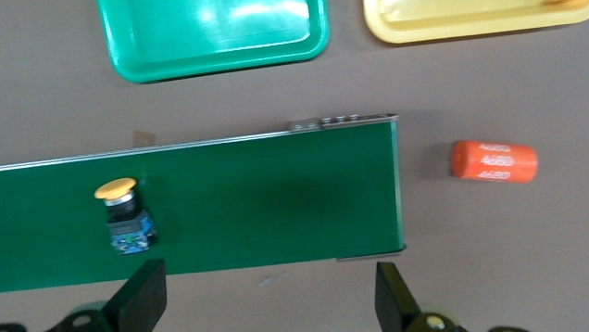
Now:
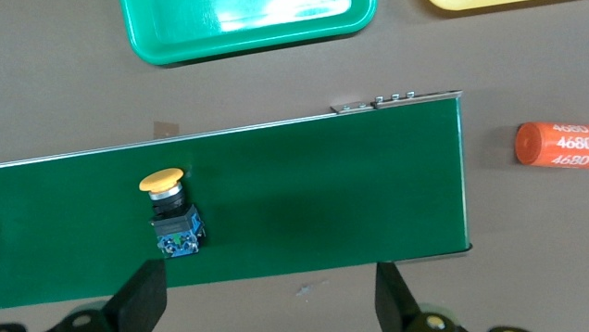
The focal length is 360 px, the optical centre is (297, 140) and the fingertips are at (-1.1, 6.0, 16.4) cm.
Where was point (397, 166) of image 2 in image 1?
[340, 178]
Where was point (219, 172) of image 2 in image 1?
[170, 182]
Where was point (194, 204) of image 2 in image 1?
[146, 209]
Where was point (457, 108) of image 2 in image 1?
[392, 131]
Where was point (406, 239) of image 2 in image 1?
[345, 240]
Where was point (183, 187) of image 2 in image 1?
[136, 194]
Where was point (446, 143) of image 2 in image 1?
[383, 159]
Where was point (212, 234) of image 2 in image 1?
[162, 234]
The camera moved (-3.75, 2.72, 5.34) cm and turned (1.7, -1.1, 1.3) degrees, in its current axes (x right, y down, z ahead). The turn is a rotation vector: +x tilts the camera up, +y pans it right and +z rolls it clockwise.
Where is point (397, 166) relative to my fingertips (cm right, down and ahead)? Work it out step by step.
Same point in image 1: (340, 178)
Lens distortion: small
Corrected for the turn = (340, 178) rotated by (-1.7, 1.1, -1.3) degrees = (348, 188)
Shift in x = 348 - 397 = -49 px
Pixels from centre = 348 - 297 = 51 px
Depth = (focal length * move right - pixels from centre * move ahead) / shift = (360 * (-3.75) - 51 * 5.34) / (-49) = (-1350 - 272.34) / (-49) = -1622.34 / (-49) = 33.1 cm
Right of the camera = (x - centre x) * depth / focal length = (397 - 297) * 33.1 / 360 = 9.2 cm
Down from the camera = (y - centre y) * depth / focal length = (166 - 140) * 33.1 / 360 = 2.4 cm
From the fingertips = (right, down, depth) - fingertips = (9.2, 2.4, 33.1) - (-1.1, 6.0, 16.4) = (10.3, -3.6, 16.7) cm
Between the fingers? no
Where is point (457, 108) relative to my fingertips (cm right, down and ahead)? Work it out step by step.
Same point in image 1: (392, 131)
Lens distortion: small
Corrected for the turn = (392, 131) rotated by (-1.7, 1.1, -1.3) degrees = (399, 139)
Shift in x = 399 - 457 = -58 px
Pixels from centre = 399 - 297 = 102 px
Depth = (focal length * move right - pixels from centre * move ahead) / shift = (360 * (-3.75) - 102 * 5.34) / (-58) = (-1350 - 544.68) / (-58) = -1894.68 / (-58) = 32.7 cm
Right of the camera = (x - centre x) * depth / focal length = (457 - 297) * 32.7 / 360 = 14.5 cm
Down from the camera = (y - centre y) * depth / focal length = (108 - 140) * 32.7 / 360 = -2.9 cm
From the fingertips = (right, down, depth) - fingertips = (14.5, -2.9, 32.7) - (-1.1, 6.0, 16.4) = (15.6, -8.9, 16.3) cm
Between the fingers? no
